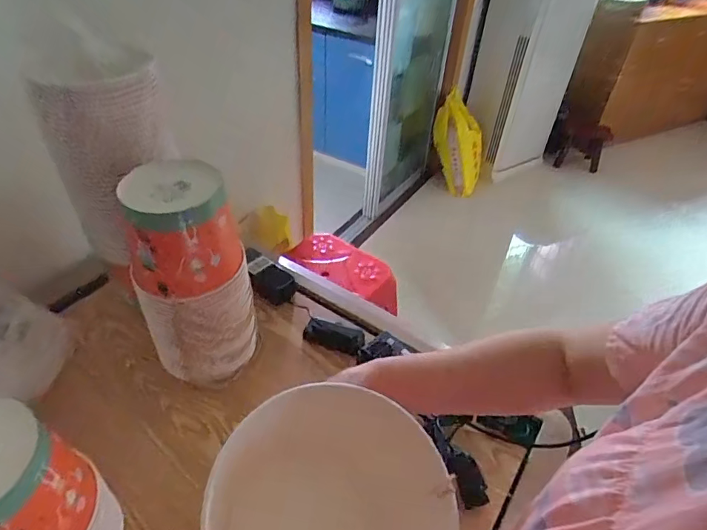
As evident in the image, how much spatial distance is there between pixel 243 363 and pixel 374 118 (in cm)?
196.3

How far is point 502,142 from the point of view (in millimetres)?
2720

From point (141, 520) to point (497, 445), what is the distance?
509mm

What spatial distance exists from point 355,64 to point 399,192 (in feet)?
2.347

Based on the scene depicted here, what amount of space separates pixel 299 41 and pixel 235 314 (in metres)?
1.189

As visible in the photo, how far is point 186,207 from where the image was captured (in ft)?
1.943

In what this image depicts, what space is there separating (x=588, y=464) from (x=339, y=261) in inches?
39.06

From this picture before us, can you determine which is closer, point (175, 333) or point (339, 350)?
point (175, 333)

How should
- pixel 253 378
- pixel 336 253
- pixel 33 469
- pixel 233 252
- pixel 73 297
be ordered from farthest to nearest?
pixel 336 253 > pixel 73 297 > pixel 253 378 > pixel 233 252 > pixel 33 469

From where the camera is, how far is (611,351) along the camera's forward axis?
0.382 m

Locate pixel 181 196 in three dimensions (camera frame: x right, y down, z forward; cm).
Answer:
(-22.4, -9.0, 60.8)

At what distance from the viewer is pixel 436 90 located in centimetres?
226.6

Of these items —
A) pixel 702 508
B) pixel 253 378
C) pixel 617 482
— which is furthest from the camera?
pixel 253 378

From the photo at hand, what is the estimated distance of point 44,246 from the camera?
2.544 feet

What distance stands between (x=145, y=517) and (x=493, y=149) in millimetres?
2565

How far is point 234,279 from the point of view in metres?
0.673

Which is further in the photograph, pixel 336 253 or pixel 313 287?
pixel 336 253

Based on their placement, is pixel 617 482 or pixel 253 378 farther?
pixel 253 378

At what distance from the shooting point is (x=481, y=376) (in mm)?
454

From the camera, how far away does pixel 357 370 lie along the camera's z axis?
480 millimetres

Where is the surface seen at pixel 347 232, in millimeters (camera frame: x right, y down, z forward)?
(-29, -168, 2424)

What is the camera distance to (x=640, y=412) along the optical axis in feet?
1.121

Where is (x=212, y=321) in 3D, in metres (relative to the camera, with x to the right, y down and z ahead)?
(-0.204, 0.082, 0.672)
